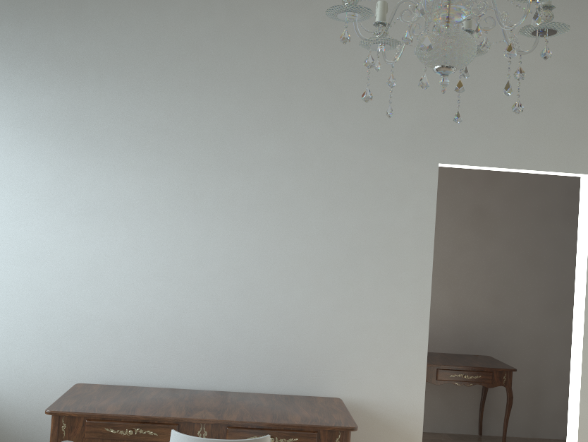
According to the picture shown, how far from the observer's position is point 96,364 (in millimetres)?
3432

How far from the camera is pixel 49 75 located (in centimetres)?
345

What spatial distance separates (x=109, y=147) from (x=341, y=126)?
4.31ft

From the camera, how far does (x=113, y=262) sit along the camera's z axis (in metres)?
3.45

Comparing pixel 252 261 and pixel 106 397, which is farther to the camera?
pixel 252 261

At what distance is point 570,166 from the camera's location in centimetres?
367

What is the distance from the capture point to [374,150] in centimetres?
359

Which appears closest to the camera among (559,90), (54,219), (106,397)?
(106,397)

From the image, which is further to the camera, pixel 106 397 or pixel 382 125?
pixel 382 125

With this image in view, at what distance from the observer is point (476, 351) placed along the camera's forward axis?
5.26 meters

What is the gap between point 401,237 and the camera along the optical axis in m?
3.59

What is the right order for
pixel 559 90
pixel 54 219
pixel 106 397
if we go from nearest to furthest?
1. pixel 106 397
2. pixel 54 219
3. pixel 559 90

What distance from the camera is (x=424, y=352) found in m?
3.58

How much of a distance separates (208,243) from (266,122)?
0.76 meters

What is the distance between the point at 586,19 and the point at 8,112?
3354 millimetres

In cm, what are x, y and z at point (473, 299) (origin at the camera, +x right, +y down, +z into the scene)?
(150, 66, 527)

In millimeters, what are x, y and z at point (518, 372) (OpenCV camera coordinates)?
(1874, 1263, 5279)

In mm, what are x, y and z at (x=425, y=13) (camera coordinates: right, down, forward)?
(295, -465, 1417)

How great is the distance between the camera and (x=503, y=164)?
3.64m

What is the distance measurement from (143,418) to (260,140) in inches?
63.2

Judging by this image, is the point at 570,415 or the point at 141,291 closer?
the point at 141,291

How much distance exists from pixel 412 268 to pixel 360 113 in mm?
934

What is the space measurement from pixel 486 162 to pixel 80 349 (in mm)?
2523
